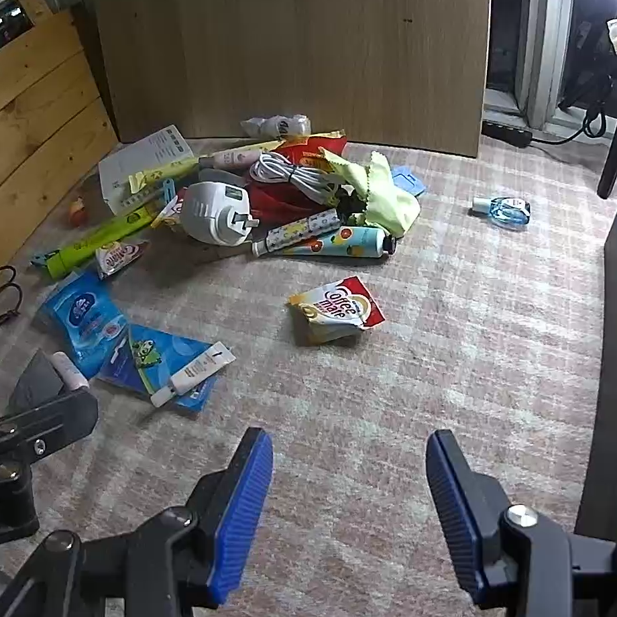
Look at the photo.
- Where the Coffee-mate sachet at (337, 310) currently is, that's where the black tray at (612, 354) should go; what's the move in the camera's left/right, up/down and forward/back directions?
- 19.3 centimetres left, then 3.1 centimetres up, then 5.2 centimetres forward.
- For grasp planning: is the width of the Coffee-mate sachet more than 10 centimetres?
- No.
